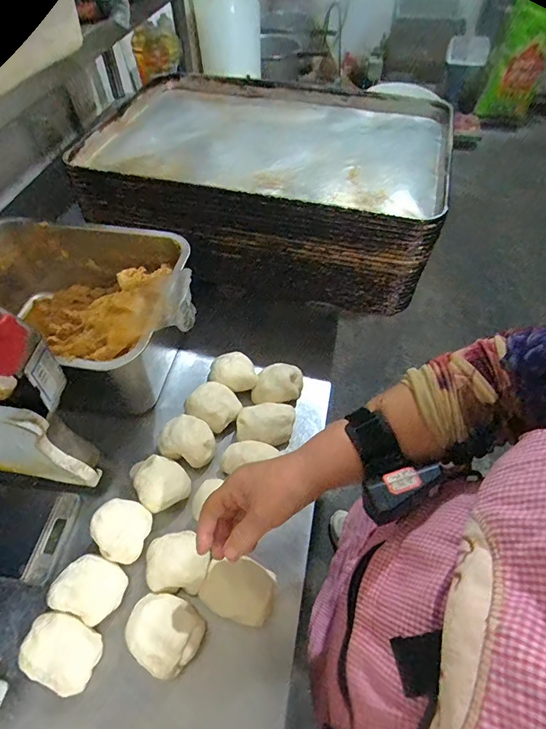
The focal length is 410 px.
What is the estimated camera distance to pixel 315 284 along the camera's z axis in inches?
27.49

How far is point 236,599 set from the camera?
0.44 metres

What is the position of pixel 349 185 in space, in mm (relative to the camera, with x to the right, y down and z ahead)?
(119, -280, 642)

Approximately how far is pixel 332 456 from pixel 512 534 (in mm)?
158

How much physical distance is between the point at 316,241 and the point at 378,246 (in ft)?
0.30

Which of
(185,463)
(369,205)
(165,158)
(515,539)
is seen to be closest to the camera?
(515,539)

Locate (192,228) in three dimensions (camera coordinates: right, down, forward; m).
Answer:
(-0.132, -0.222, 0.670)

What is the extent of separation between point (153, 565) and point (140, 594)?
0.06 m

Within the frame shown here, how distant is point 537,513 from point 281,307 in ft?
1.91

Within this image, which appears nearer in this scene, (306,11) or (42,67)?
(42,67)

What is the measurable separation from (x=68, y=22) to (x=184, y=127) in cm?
22.4

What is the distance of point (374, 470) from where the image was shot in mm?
357

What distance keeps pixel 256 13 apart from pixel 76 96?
36.54 inches

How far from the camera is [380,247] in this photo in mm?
601

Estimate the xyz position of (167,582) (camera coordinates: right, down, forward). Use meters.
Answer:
(-0.113, 0.233, 0.439)

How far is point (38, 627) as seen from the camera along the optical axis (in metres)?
0.42

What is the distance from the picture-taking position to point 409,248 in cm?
59.2

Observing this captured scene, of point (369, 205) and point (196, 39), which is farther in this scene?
point (196, 39)

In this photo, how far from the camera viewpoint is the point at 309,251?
641mm

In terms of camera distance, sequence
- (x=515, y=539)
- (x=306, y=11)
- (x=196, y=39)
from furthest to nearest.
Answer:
(x=306, y=11) > (x=196, y=39) > (x=515, y=539)

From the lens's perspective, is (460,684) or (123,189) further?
(123,189)

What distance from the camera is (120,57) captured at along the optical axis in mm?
1311

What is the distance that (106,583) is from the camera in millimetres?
453
